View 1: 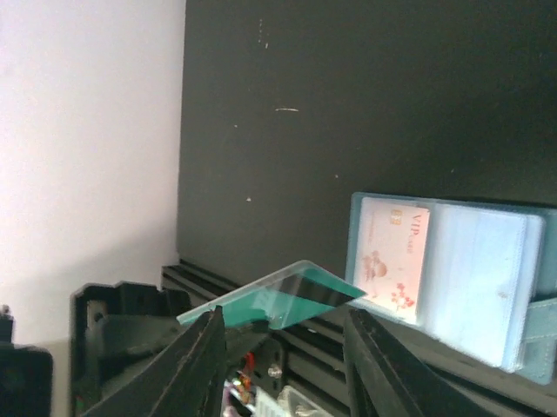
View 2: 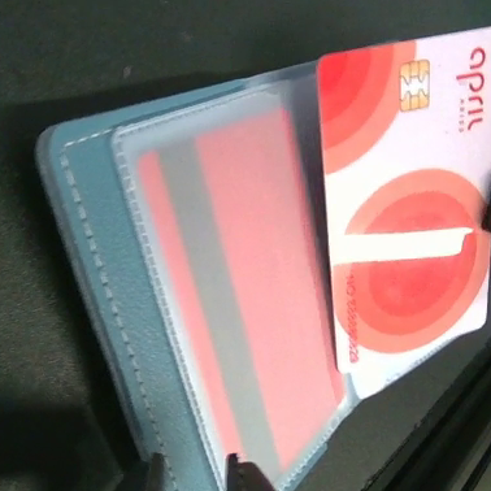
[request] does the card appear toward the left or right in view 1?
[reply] Right.
